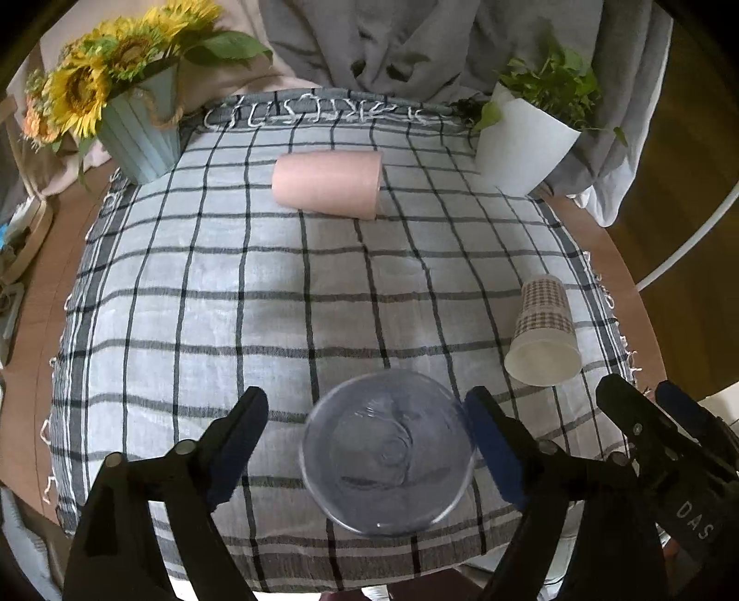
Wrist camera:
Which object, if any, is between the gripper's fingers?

A clear, round container

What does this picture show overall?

Gripper fingers reach over a cloth-covered table with a clear round container, some cups lying on their sides, a potted plant and a vase of flowers.

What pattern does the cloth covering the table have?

It has a grid of dark lines on a pale background.

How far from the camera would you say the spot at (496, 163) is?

34.5cm

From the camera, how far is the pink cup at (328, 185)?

24.6cm

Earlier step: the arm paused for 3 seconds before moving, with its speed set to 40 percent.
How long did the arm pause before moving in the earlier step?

3 seconds

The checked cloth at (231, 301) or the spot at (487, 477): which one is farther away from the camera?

the checked cloth at (231, 301)

